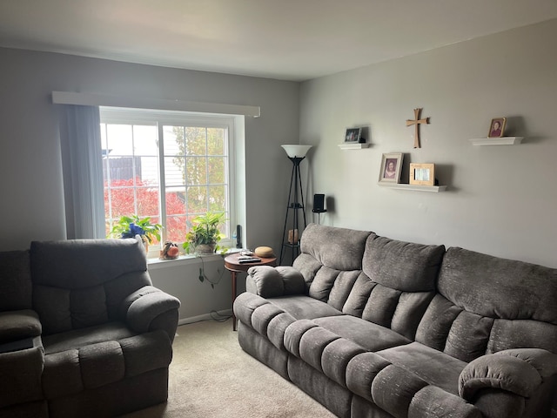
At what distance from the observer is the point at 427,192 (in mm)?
3377

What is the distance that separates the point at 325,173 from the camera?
14.5 ft

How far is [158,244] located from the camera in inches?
165

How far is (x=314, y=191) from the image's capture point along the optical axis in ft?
15.1

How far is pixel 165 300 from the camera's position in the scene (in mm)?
2934

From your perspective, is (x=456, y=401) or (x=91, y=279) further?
(x=91, y=279)

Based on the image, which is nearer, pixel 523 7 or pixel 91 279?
pixel 523 7

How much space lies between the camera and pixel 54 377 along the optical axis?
2441mm

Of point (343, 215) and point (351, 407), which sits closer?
point (351, 407)

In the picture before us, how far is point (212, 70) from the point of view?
4062 mm

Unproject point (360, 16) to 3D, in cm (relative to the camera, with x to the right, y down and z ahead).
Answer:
(48, -113, 252)

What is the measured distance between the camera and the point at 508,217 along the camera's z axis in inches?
113

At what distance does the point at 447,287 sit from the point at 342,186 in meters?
1.63

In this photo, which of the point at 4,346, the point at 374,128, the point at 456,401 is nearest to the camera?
the point at 456,401

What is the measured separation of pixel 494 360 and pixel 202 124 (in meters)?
3.34

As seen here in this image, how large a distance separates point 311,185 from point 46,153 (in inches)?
99.4

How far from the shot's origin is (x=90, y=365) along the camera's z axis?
255 cm

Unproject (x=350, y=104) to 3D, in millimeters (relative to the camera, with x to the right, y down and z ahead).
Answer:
(683, -998, 4074)

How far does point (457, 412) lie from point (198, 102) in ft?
10.6

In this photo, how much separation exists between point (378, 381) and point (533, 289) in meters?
1.03

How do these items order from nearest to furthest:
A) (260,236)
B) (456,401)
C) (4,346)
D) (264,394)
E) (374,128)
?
(456,401), (4,346), (264,394), (374,128), (260,236)

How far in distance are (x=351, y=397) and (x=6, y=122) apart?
3.16 metres

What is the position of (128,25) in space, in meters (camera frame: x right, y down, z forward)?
(-0.94, -1.15, 2.69)
